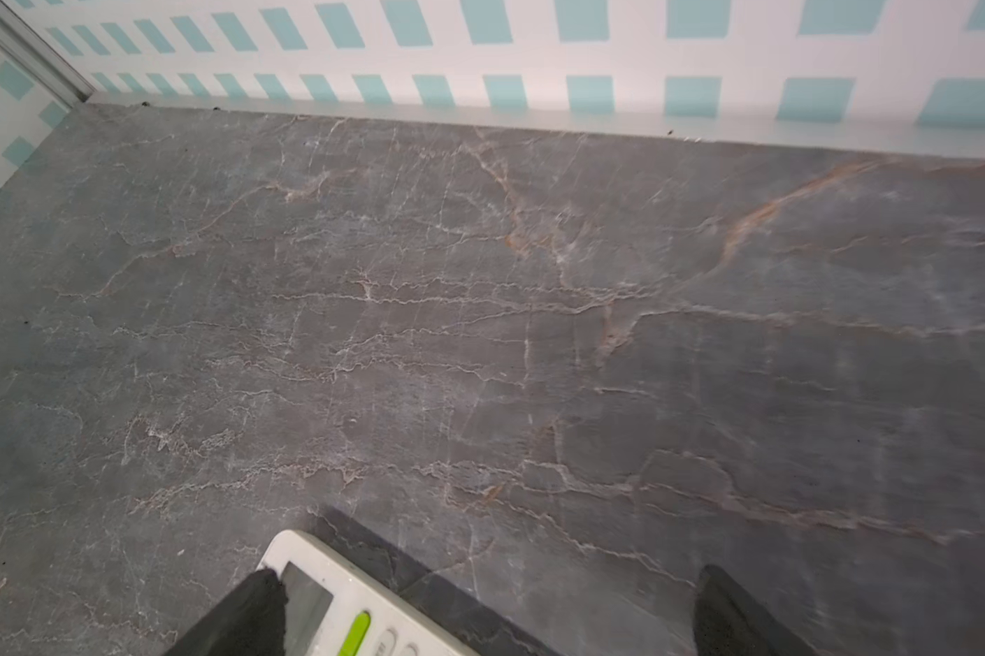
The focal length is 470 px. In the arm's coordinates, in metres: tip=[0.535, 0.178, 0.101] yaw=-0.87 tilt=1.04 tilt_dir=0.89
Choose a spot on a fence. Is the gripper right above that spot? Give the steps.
Fence: pixel (554, 5)
Spot straight below the gripper: (560, 617)
Error right in the image ≈ 0.029 m
Error up in the image ≈ 0.275 m
Image right, in the arm's axes = (cos(yaw), sin(yaw)) = (cos(-0.87), sin(-0.87)) = (0.645, -0.764)
Image up, in the arm's axes = (-sin(yaw), cos(yaw)) = (0.764, 0.645)
Move = error right × image right + error up × image up = 0.029 × (0.645, -0.764) + 0.275 × (0.764, 0.645) = (0.229, 0.155) m
Goal = tip + move = (0.535, 0.178) + (0.229, 0.155) = (0.764, 0.333) m
Length of the move = √(0.229² + 0.155²) = 0.277 m
Lined up (within 0.02 m)? 0.277 ≥ 0.02, so no
